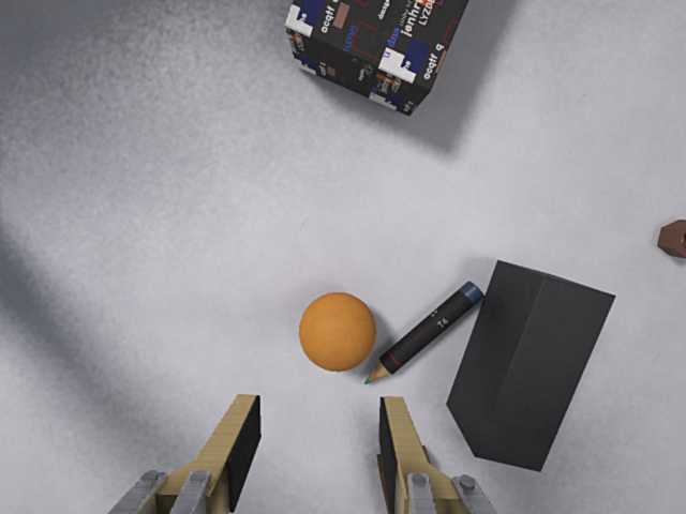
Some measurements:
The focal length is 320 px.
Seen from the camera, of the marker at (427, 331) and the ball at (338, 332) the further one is the marker.
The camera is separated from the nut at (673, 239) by 24.3 cm.
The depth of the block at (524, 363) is 20.6 cm.
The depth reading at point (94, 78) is 22.7 cm.
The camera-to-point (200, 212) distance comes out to 24.5 cm.
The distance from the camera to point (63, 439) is 27.5 cm.
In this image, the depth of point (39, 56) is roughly 22.4 cm.
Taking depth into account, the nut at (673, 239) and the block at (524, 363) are 16.3 cm apart.
